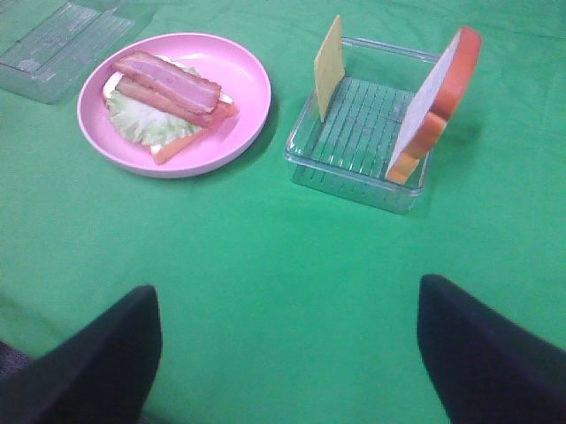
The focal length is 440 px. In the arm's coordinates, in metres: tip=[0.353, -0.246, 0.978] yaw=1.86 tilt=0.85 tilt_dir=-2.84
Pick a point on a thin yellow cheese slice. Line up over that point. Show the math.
Thin yellow cheese slice: pixel (330, 67)
Spot straight below the gripper: (277, 387)
Offset right in the picture ≈ 0.058 m
Offset up in the picture ≈ 0.328 m
Picture right, in the arm's axes = (cos(yaw), sin(yaw)) = (cos(1.86), sin(1.86)) = (-0.285, 0.958)
Picture up, in the arm's axes = (-sin(yaw), cos(yaw)) = (-0.958, -0.285)
Move = offset right * picture right + offset up * picture up = 0.058 * (-0.285, 0.958) + 0.328 * (-0.958, -0.285) = (-0.331, -0.038) m
Target = tip + move = (0.353, -0.246) + (-0.331, -0.038) = (0.022, -0.284) m
Length of the move = sqrt((-0.331)^2 + (-0.038)^2) = 0.333 m
Lined up before the move (within 0.02 m)? 0.333 >= 0.02, so no
